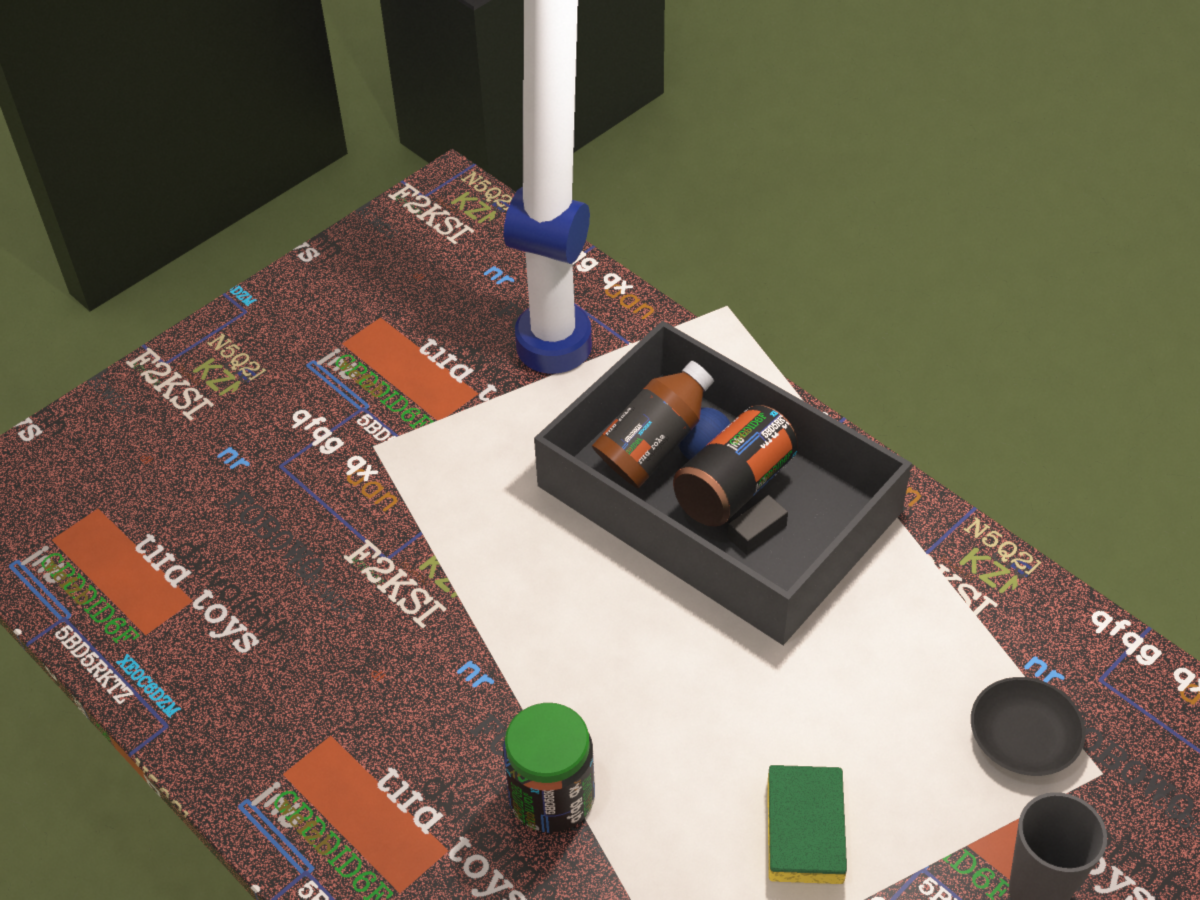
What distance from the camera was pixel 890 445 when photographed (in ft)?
9.137

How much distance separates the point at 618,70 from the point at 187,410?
167.8 centimetres

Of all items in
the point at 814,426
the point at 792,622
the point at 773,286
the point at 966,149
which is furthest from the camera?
the point at 966,149

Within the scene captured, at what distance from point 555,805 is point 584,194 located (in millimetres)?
1953

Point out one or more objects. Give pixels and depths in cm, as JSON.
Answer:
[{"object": "sponge", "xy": [806, 824], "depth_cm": 141.4}, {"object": "bottle", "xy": [654, 424], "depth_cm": 160.8}]

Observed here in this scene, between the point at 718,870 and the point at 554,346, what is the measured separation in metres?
0.590

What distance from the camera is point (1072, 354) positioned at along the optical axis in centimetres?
290.6

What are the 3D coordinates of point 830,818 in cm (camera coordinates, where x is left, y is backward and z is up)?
(-19.3, -141.8, -30.9)

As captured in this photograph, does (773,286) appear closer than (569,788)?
No

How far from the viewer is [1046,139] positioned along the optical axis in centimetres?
326.5

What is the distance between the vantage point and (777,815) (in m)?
1.420

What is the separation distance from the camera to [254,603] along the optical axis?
5.247ft

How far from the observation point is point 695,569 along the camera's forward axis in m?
1.577

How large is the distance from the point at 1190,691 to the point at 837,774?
34.2 centimetres

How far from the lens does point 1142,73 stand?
3.387 metres

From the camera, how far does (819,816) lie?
55.86 inches

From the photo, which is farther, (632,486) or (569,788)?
(632,486)

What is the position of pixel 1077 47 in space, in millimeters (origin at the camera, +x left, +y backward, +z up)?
(-974, -3444, 821)
